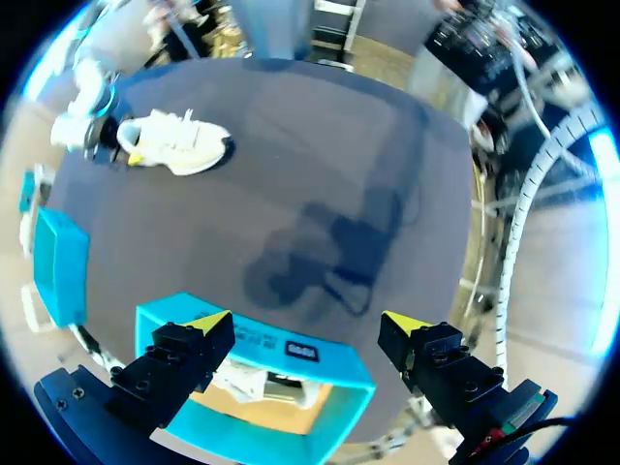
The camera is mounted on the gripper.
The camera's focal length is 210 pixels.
> Which is at a greater distance from the camera, the counter at pixel (330,174) or the surface at (474,255)?
surface at (474,255)
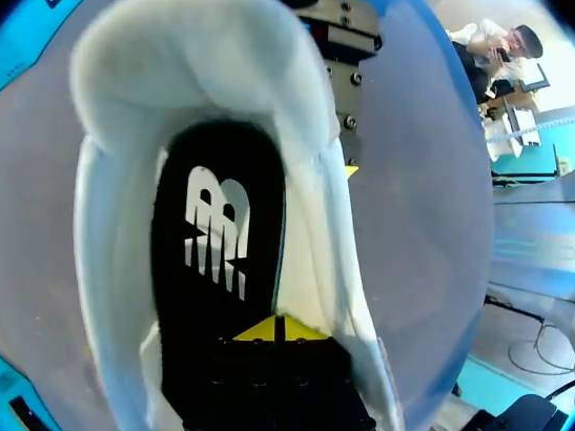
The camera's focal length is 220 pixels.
> Which is at a greater distance from the camera, the surface at (362,238) or the surface at (411,67)?
surface at (411,67)
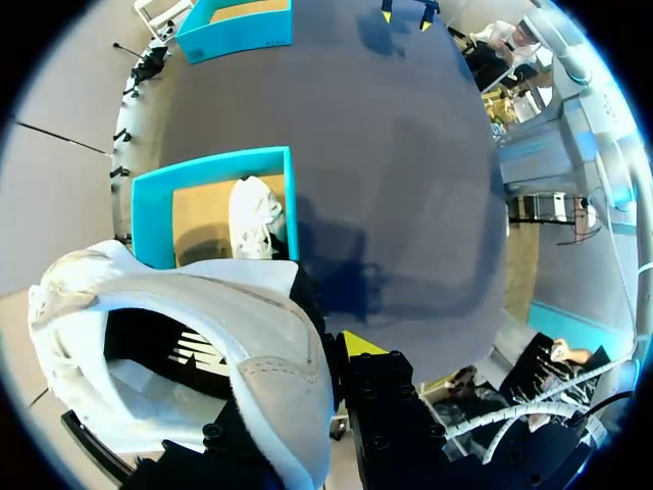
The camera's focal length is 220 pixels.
> Which is at a greater distance from the camera, the surface at (195,175) or the surface at (339,191)?
surface at (339,191)
